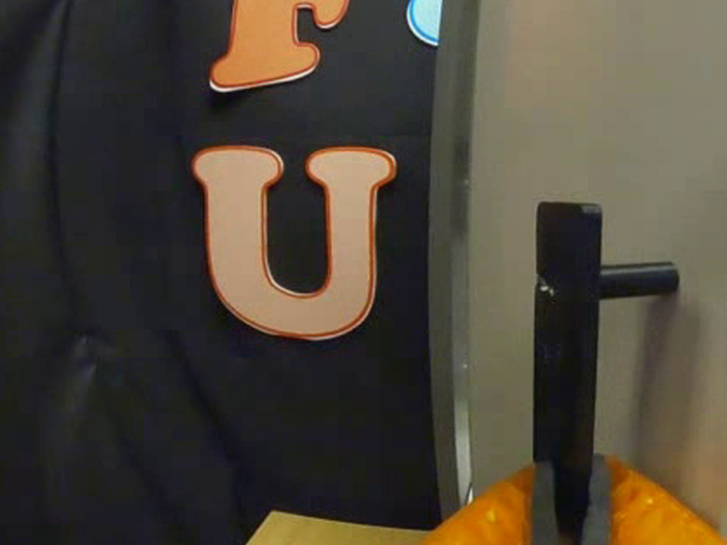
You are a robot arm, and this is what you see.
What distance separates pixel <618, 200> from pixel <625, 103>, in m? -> 0.030 m
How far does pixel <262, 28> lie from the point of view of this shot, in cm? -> 68.6 cm
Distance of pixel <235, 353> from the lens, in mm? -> 809 mm
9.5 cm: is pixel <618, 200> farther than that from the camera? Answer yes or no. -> Yes
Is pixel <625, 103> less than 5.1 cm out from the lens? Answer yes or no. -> No
